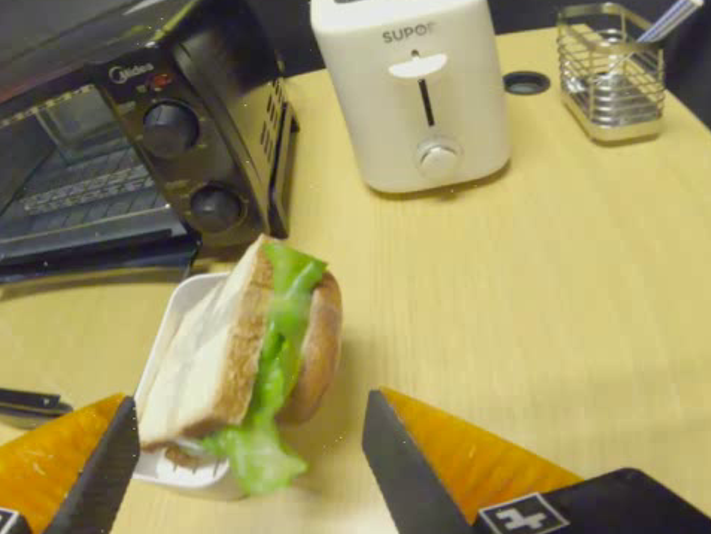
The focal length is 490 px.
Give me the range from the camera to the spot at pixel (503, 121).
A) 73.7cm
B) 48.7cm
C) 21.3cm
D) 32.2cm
D
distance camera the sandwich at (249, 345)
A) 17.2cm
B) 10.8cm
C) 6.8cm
A
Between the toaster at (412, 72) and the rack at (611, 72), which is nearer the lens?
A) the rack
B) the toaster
B
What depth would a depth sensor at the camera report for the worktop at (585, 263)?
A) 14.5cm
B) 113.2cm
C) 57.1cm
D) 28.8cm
D
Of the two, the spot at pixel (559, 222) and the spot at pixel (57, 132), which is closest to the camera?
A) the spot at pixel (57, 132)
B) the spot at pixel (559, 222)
B
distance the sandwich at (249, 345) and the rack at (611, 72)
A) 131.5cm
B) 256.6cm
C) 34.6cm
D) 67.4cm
C
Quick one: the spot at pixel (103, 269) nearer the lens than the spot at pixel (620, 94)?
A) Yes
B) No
B
